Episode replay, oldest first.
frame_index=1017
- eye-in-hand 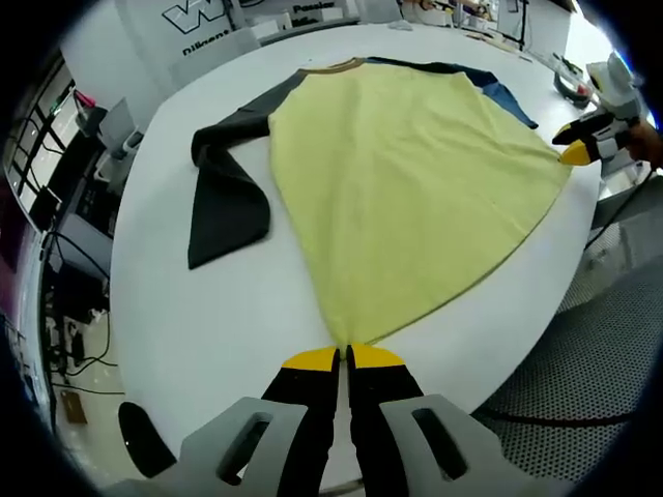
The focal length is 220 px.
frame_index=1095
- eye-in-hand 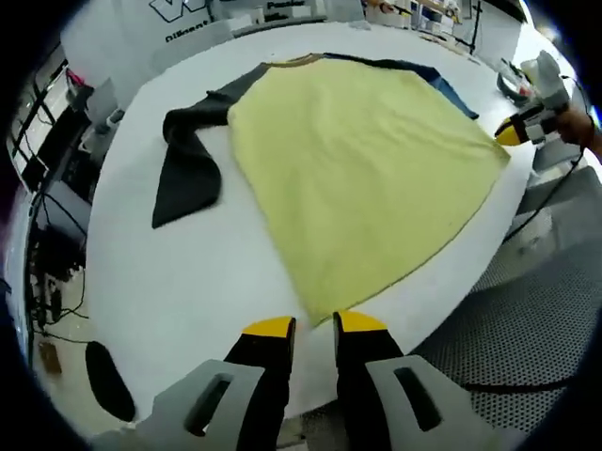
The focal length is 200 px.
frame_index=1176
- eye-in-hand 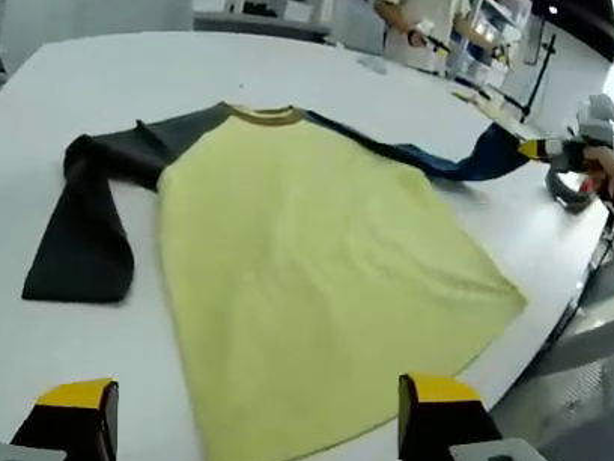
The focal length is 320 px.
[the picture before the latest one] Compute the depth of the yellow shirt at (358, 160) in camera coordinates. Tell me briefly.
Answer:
Roughly 0.158 m from the viewpoint.
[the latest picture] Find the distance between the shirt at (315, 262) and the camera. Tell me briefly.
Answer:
Estimated at 0.269 m.
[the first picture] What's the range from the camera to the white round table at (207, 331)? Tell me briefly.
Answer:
Its depth is about 0.140 m.
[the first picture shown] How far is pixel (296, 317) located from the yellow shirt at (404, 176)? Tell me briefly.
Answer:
~0.138 m
